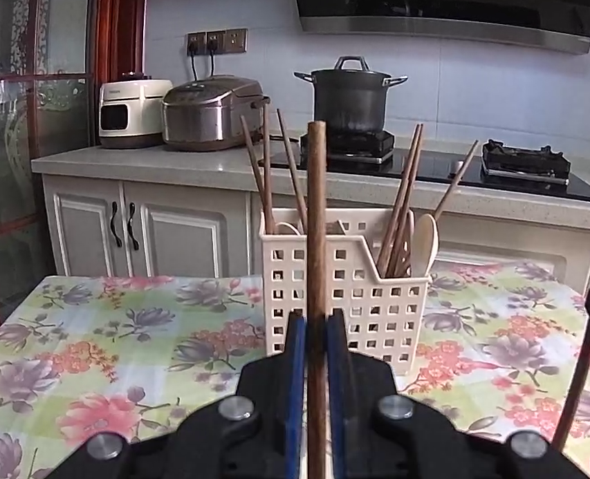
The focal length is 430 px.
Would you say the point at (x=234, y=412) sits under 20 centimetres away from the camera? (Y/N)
Y
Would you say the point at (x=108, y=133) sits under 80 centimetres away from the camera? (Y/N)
N
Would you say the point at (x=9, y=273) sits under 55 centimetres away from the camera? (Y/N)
N
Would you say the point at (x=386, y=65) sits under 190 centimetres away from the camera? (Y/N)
Y
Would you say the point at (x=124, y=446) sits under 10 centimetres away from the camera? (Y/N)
Y
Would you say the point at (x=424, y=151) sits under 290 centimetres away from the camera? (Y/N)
Y
